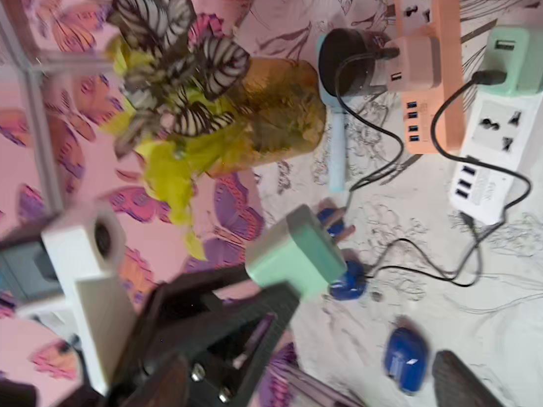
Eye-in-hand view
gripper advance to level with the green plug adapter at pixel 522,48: 15.3 centimeters
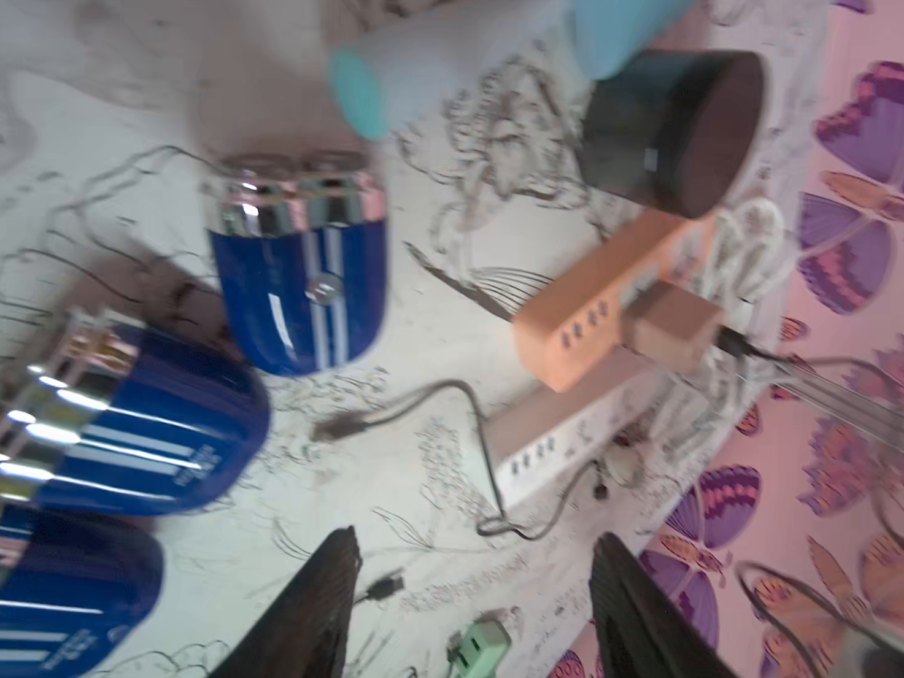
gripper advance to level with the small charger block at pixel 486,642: 15.7 centimeters
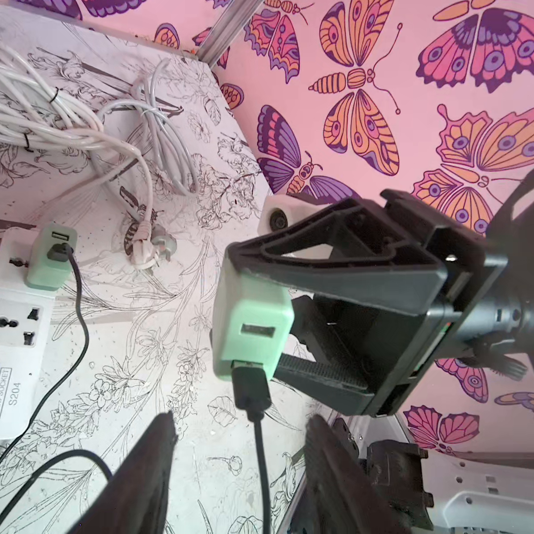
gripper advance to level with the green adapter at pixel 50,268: 14.3 centimeters
